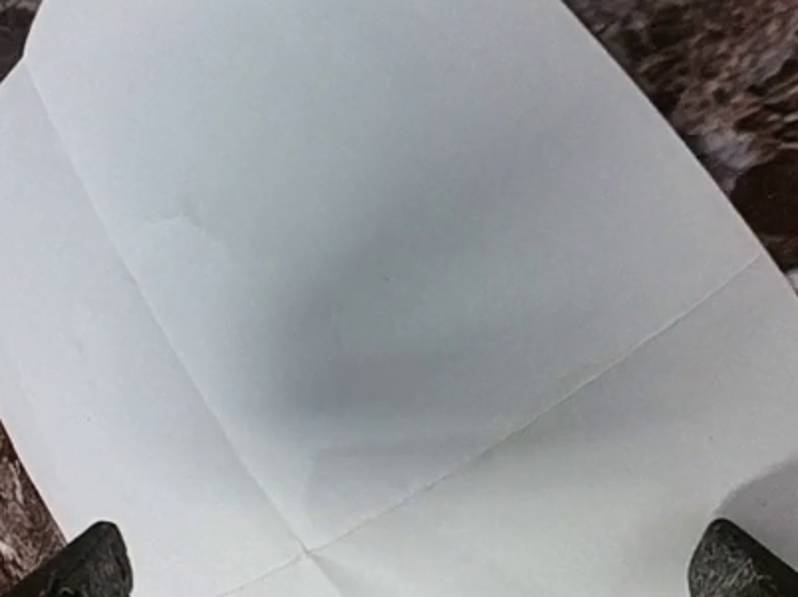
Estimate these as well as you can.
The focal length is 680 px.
Q: Lateral offset direction of the sheet at (x=344, y=290) relative to the TCP: left or right? Tell me briefly.
A: Left!
Q: Along the gripper frame's vertical axis, how far is the sheet at (x=344, y=290) from where the gripper points? [inches] Tell me briefly.
A: That's 1.1 inches up, gripper frame.
Q: Robot, how far forward along the approach axis is the sheet at (x=344, y=290) from your fingertips? [inches] Tell me briefly.
A: Close to 1.4 inches.
